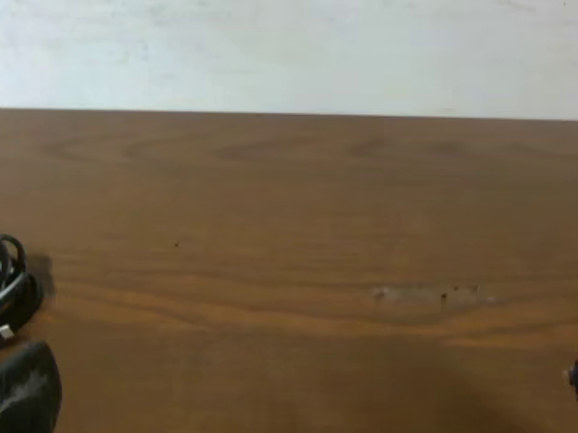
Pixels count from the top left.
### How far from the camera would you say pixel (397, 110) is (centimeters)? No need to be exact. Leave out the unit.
60

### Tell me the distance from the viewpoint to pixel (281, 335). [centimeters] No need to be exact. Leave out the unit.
32

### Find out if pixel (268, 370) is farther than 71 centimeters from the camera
no

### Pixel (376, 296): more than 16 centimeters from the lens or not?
yes

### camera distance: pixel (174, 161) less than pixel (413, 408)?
no

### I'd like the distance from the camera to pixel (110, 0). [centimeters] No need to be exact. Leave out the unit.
57

